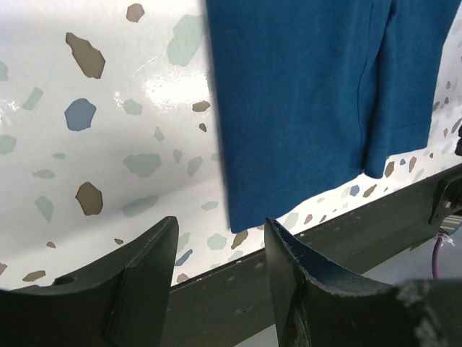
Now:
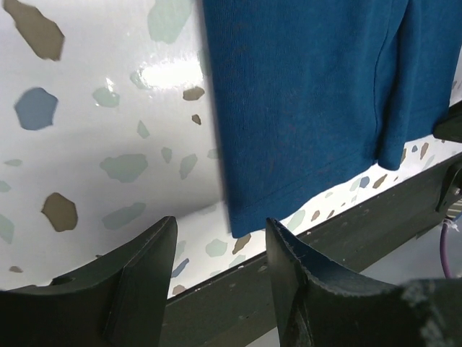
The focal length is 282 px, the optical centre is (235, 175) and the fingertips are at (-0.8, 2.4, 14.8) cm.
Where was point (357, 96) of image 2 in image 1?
[342, 112]
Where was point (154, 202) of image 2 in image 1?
[165, 195]
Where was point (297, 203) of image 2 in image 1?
[289, 205]
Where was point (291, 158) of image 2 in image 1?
[283, 164]
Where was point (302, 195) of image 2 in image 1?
[294, 198]
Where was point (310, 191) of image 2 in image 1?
[302, 195]
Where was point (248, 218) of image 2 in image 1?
[245, 215]
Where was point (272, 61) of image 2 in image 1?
[266, 81]
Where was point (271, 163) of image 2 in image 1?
[265, 166]
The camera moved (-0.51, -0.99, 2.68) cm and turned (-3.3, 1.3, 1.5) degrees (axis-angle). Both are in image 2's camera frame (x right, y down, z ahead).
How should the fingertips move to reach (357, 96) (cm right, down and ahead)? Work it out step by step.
Same point in image 1: (342, 112)
Lens distortion: small
Corrected for the turn = (342, 112) rotated by (3.3, -1.3, -1.5) degrees = (334, 93)
Disparity in x = 334 − 357 = -23 px
Pixels from centre = 334 − 235 = 99 px
Depth = (focal length × move right − pixels from centre × move ahead) ÷ disparity = (282 × (-0.51) − 99 × 2.68) ÷ (-23) = (-143.82 − 265.32) ÷ (-23) = -409.14 ÷ (-23) = 17.8 cm
Right of the camera = (x − centre x) × depth ÷ focal length = (357 − 235) × 17.8 ÷ 282 = 7.7 cm
Down from the camera = (y − centre y) × depth ÷ focal length = (96 − 175) × 17.8 ÷ 282 = -5.0 cm
From the fingertips = (right, down, depth) − fingertips = (7.7, -5.0, 17.8) − (-0.8, 2.4, 14.8) = (8.5, -7.4, 3.0) cm
Between the fingers? no
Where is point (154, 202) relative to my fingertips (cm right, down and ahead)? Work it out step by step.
Same point in image 1: (165, 195)
Lens distortion: small
Corrected for the turn = (165, 195) rotated by (3.3, -1.3, -1.5) degrees = (159, 181)
Disparity in y = 181 − 202 = -21 px
Pixels from centre = 181 − 175 = 6 px
Depth = (focal length × move down − pixels from centre × move ahead) ÷ disparity = (282 × (-0.99) − 6 × 2.68) ÷ (-21) = (-279.18 − 16.08) ÷ (-21) = -295.26 ÷ (-21) = 14.1 cm
Right of the camera = (x − centre x) × depth ÷ focal length = (154 − 235) × 14.1 ÷ 282 = -4.0 cm
Down from the camera = (y − centre y) × depth ÷ focal length = (202 − 175) × 14.1 ÷ 282 = 1.3 cm
From the fingertips = (right, down, depth) − fingertips = (-4.0, 1.3, 14.1) − (-0.8, 2.4, 14.8) = (-3.2, -1.1, -0.7) cm
Between the fingers? maybe
